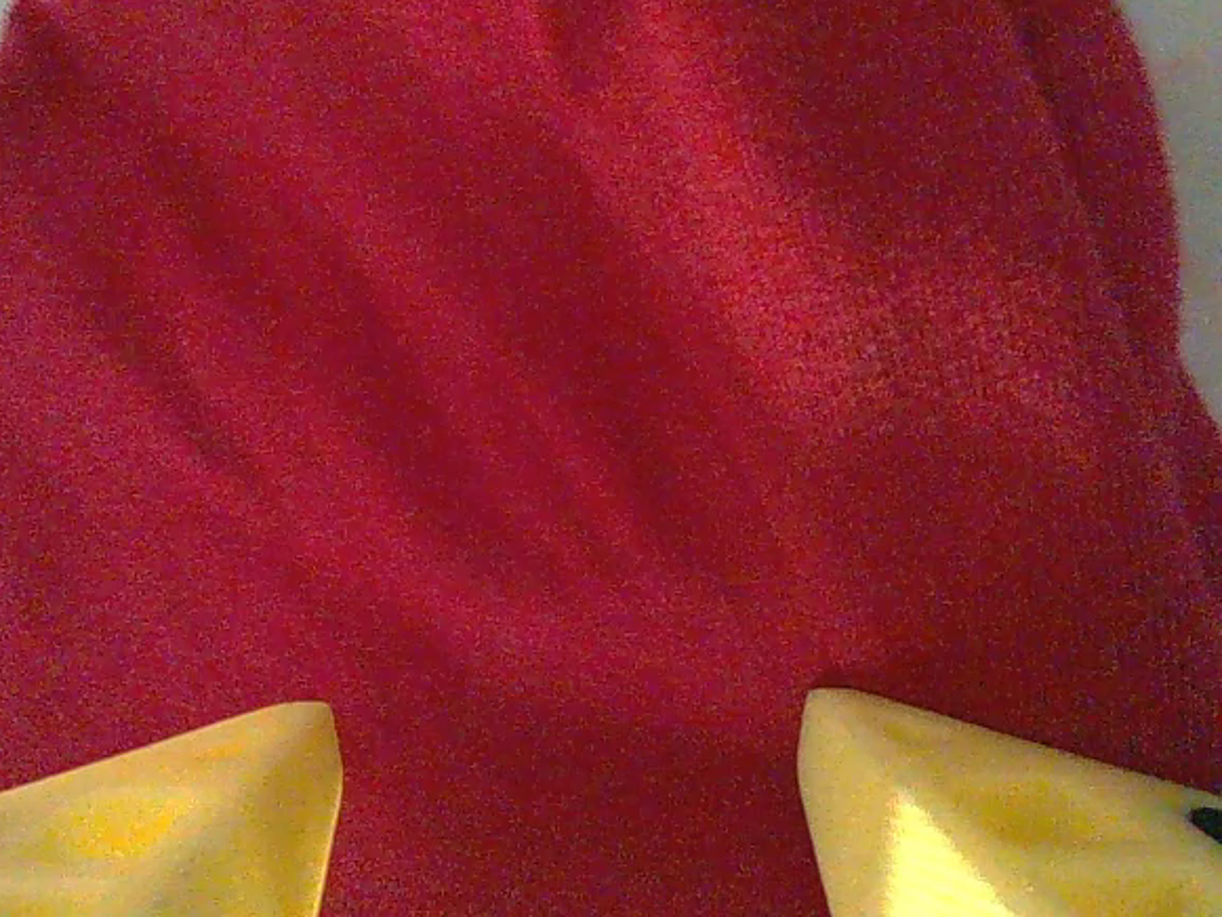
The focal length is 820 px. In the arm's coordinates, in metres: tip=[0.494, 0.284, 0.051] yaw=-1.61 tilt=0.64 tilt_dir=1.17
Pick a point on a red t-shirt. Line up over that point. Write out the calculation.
Red t-shirt: pixel (545, 339)
Spot straight below the gripper: (627, 683)
Error right in the picture: about -0.014 m
Error up in the picture: about 0.042 m
Picture right, in the arm's axes = (cos(yaw), sin(yaw)) = (cos(-1.61), sin(-1.61)) = (-0.039, -0.999)
Picture up, in the arm's axes = (-sin(yaw), cos(yaw)) = (0.999, -0.039)
Move = error right * picture right + error up * picture up = -0.014 * (-0.039, -0.999) + 0.042 * (0.999, -0.039) = (0.043, 0.012) m
New position = tip + move = (0.494, 0.284) + (0.043, 0.012) = (0.537, 0.296) m
Length of the move = sqrt(0.043^2 + 0.012^2) = 0.045 m
Lined up to begin with (within 0.02 m)? 0.045 >= 0.02, so no
